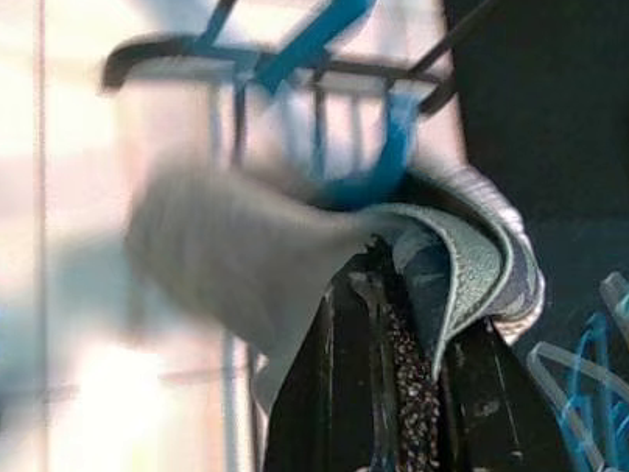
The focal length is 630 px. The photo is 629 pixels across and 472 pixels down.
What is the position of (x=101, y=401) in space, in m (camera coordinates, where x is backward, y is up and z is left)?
(-0.805, -0.206, 0.266)

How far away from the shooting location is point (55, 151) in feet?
2.711

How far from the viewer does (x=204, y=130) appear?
89.5cm

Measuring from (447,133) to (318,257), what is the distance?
0.920 m

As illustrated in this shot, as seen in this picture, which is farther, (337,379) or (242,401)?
(242,401)

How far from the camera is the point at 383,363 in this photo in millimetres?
75

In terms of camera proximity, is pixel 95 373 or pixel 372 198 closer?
pixel 372 198

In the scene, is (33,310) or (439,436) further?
(33,310)

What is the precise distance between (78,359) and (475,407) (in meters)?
0.806

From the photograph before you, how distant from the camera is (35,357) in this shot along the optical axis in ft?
2.574

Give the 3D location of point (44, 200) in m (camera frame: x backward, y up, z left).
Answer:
(-0.812, 0.047, 0.347)

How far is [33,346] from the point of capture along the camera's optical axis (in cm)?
78.6

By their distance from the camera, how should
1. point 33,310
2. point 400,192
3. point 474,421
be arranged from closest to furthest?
point 474,421 → point 400,192 → point 33,310

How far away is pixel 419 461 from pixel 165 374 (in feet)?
2.643

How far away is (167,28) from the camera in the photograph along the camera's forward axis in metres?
0.898

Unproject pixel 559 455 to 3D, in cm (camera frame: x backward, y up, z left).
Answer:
(-6.9, -2.4, -2.7)

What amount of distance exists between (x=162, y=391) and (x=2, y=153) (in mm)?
368

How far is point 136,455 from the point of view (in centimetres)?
81.0

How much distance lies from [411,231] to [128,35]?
884 mm

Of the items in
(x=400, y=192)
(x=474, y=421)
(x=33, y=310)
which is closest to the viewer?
(x=474, y=421)

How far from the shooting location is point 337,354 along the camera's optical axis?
76 millimetres

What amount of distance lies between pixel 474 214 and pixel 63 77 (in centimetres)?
85.6

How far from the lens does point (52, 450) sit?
2.557 feet
